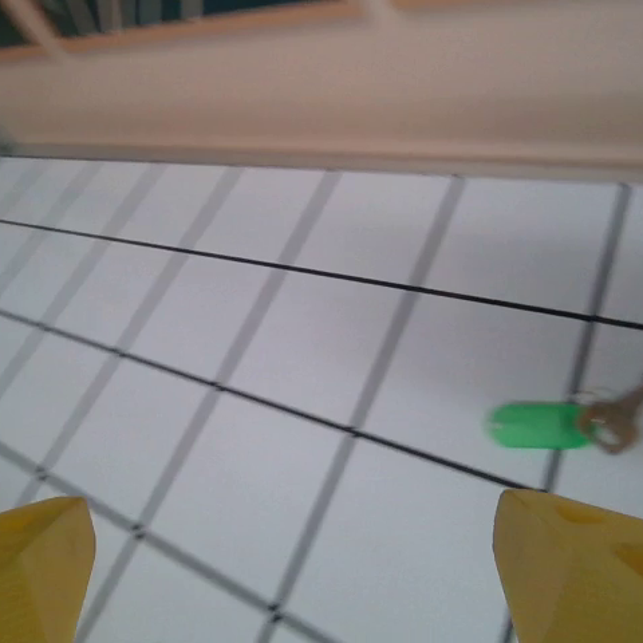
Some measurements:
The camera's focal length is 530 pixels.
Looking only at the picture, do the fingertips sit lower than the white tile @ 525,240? Yes
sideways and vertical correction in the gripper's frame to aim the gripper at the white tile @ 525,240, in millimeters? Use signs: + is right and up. +147, -24
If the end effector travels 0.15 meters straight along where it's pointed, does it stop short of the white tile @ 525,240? Yes
